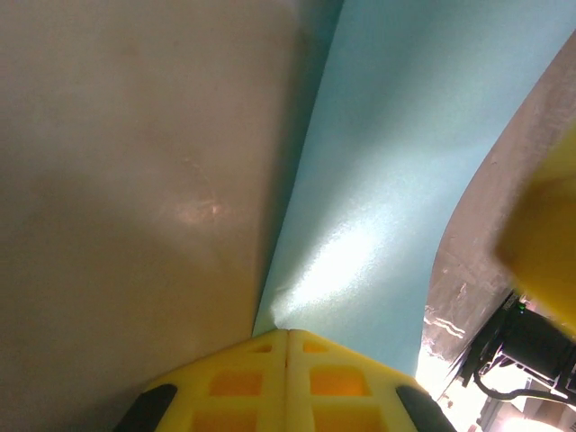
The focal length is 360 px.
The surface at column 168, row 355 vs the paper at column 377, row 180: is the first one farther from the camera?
no

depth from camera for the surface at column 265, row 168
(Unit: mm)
roughly 68 millimeters

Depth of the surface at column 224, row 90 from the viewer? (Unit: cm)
roughly 5.5 centimeters

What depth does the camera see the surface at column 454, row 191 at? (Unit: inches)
roughly 5.7 inches

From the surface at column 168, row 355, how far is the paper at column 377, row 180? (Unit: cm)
roughly 6.7 centimeters

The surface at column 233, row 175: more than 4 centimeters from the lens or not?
yes

